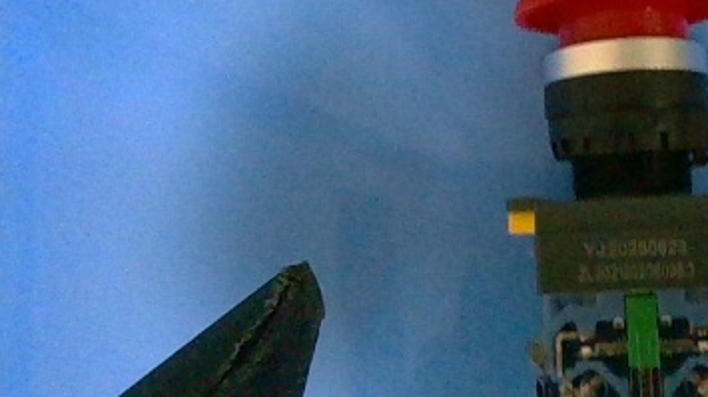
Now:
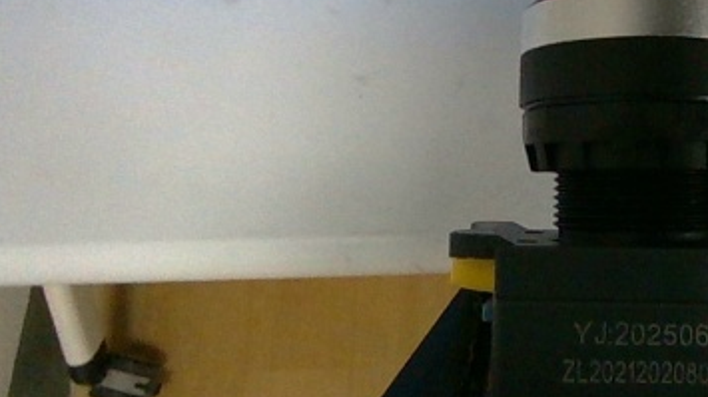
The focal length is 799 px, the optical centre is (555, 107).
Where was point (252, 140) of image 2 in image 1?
out of view
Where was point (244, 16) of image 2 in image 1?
out of view
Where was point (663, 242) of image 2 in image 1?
on the gripper
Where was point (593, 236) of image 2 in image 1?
on the gripper
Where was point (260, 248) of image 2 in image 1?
out of view
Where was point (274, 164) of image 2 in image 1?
out of view
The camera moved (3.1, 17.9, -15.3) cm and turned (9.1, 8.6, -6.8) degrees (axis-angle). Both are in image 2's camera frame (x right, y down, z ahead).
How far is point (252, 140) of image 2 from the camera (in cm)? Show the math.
In image 1: out of view, so can't triangulate
Depth by eye ≈ 26.2 cm
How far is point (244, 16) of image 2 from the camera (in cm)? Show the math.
In image 1: out of view, so can't triangulate
Depth by eye ≈ 27.8 cm
